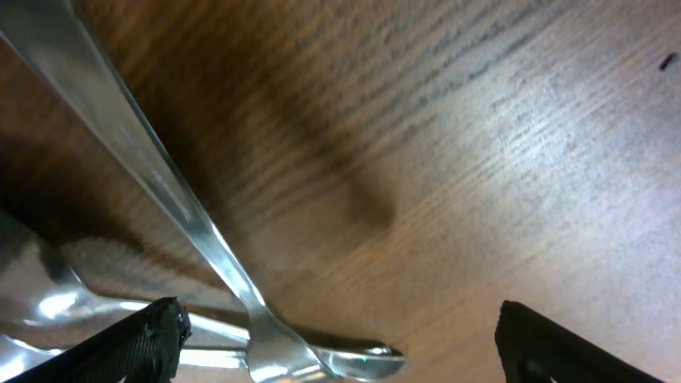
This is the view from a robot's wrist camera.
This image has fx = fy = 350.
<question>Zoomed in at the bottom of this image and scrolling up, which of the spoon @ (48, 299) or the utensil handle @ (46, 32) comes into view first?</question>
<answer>the spoon</answer>
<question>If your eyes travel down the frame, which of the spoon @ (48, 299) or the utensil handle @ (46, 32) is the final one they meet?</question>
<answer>the spoon</answer>
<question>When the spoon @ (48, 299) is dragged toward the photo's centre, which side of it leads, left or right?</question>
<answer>right</answer>
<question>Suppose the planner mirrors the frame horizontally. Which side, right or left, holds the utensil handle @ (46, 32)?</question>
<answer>right</answer>
